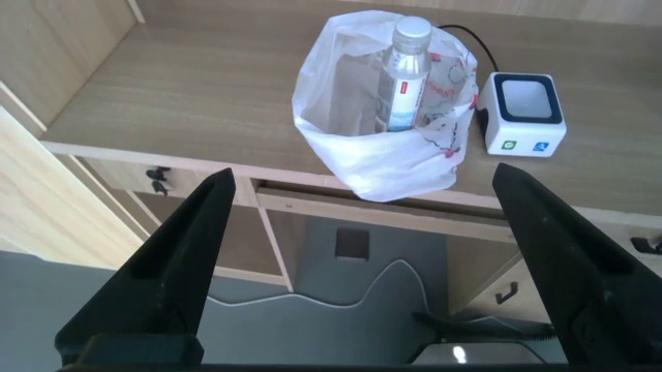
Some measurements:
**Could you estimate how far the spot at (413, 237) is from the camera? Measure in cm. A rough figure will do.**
about 119 cm

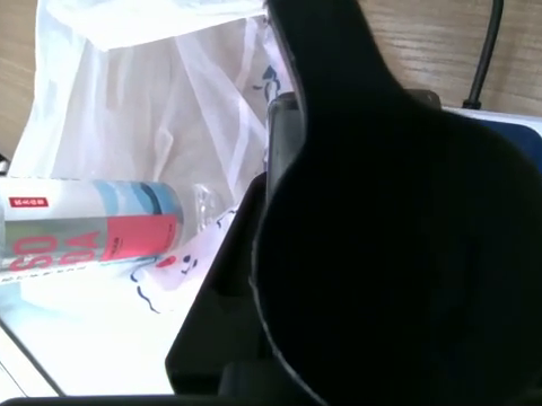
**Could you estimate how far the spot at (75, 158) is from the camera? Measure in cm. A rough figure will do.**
about 32 cm

